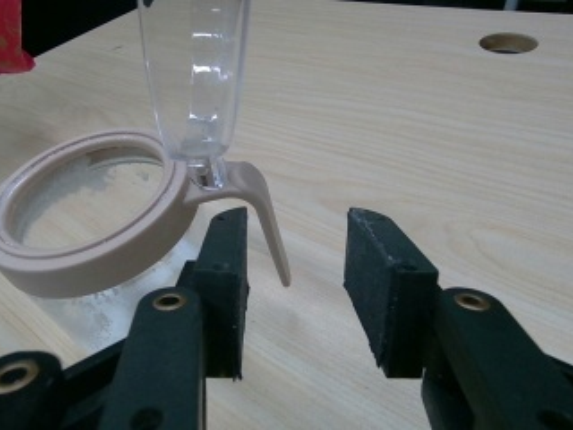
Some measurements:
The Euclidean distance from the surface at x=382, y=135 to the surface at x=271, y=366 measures nineteen centimetres.
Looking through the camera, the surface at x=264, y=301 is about twenty-one centimetres away.
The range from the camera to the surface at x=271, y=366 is eighteen centimetres.
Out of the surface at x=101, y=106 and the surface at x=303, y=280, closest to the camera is the surface at x=303, y=280.
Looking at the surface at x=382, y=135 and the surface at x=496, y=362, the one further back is the surface at x=382, y=135.
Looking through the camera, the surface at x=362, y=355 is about eighteen centimetres away.
